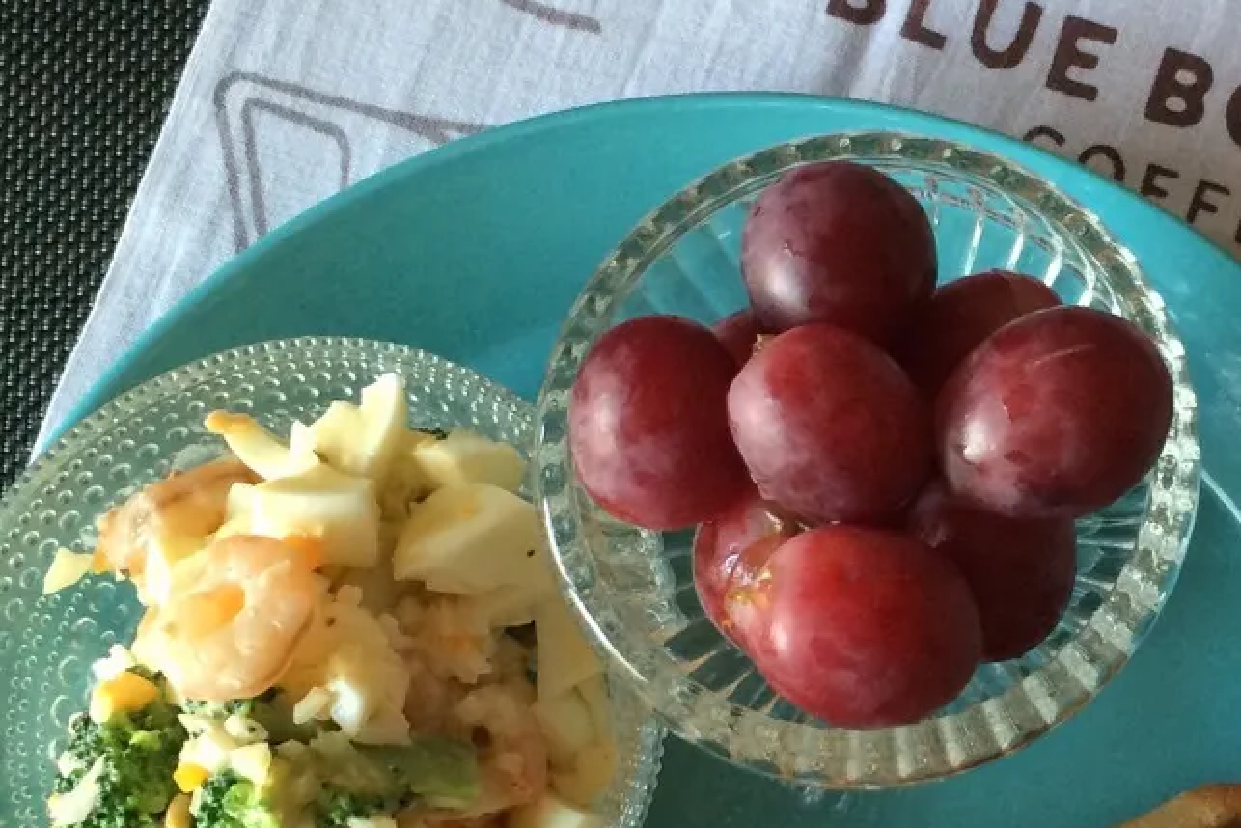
A gripper closing on the glass bowl of grapes at <865, 456> needs an opening of about 3.8 in.
The scene depth at the glass bowl of grapes at <865, 456> is 15.1 in.
The red grape at <1054, 414> lies at roughly 15.0 in from the camera.
For the red grape at <1054, 414>, the width is 1.1 in.
